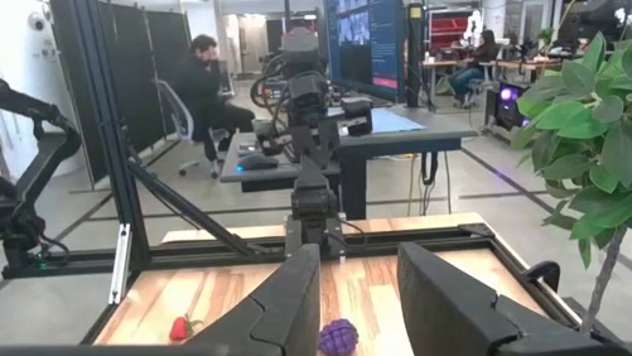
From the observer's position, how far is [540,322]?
63 mm

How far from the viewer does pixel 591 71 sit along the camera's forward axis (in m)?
0.302

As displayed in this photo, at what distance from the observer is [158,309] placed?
2.324 ft

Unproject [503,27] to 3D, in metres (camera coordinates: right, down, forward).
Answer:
(2.338, -1.873, 5.088)

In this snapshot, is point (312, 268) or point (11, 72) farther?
point (11, 72)

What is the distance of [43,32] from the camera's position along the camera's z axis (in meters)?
3.686

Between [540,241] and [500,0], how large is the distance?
11.983 feet

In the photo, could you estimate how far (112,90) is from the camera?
2.388 feet

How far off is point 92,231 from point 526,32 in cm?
518.8

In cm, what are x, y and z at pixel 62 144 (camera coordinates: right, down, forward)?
(-50.7, -6.7, 82.2)

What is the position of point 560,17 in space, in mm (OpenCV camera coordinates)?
(2755, -1809, 4589)

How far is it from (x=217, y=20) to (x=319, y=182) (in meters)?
4.342

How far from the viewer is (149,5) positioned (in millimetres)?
4583

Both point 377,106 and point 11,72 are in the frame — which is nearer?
point 377,106

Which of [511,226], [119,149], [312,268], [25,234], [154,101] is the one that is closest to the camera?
[312,268]

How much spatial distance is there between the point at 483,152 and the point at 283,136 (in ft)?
13.937

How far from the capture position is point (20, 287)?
2279mm

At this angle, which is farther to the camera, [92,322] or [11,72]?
[11,72]

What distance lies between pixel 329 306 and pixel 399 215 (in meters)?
2.351

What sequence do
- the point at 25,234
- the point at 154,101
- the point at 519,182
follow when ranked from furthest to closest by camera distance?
the point at 154,101, the point at 519,182, the point at 25,234

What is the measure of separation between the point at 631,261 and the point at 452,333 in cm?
281.6

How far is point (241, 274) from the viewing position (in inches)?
31.71

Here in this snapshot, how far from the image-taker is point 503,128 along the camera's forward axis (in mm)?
4807
